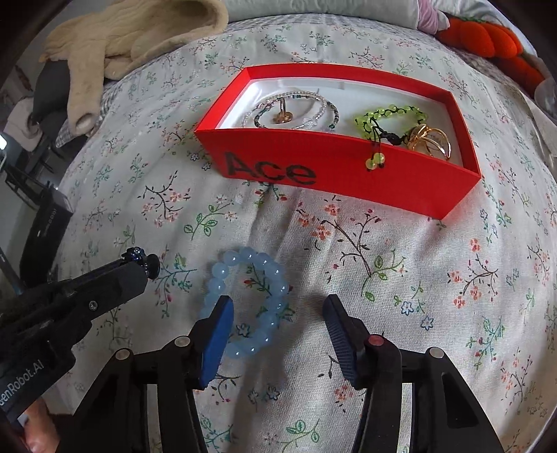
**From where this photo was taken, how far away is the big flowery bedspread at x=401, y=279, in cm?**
11.7 centimetres

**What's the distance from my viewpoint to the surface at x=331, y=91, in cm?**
13.7 centimetres

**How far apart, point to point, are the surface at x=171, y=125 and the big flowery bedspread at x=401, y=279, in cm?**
29.3 centimetres

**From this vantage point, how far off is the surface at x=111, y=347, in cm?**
13.1 centimetres

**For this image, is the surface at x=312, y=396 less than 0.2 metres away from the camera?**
Yes

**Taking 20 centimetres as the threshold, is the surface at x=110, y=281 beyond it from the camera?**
No

